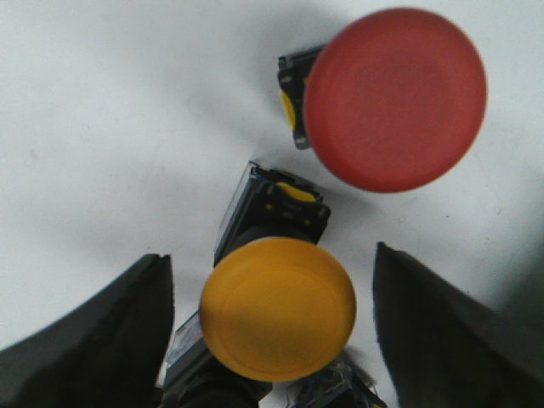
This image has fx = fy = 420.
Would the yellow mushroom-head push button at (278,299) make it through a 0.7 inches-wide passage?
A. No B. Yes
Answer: A.
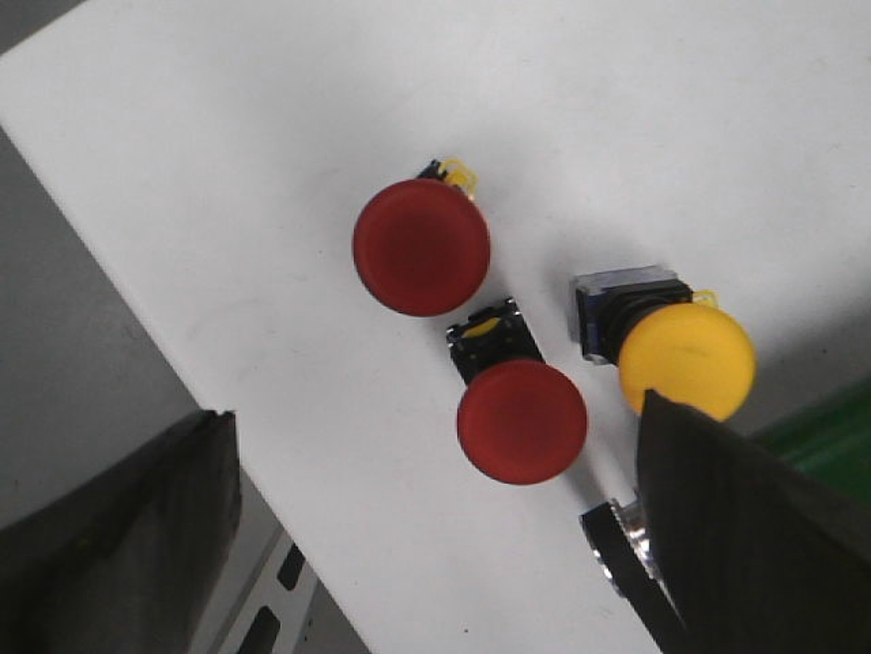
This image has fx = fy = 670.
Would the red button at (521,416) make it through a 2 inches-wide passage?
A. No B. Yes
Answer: B.
